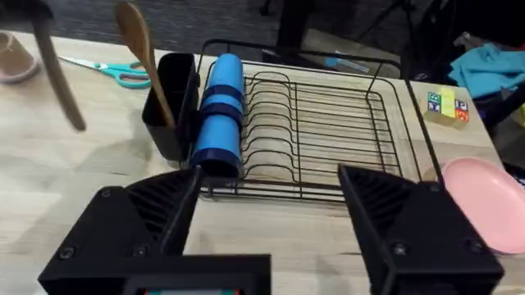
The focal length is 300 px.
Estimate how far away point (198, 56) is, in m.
0.69
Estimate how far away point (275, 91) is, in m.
0.65
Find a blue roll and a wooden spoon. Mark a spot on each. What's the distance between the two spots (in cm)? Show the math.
Blue roll: at (216, 155), depth ≈ 43.5 cm
Wooden spoon: at (134, 28), depth ≈ 40.8 cm
Difference across the image ≈ 20.5 cm
Depth difference = 43.5 - 40.8 = 2.7 cm
Distance = √(difference across the image² + depth difference²) = √(20.5² + 2.7²) = 20.7 cm
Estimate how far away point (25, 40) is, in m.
0.64
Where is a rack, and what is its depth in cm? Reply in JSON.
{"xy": [317, 125], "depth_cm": 61.5}
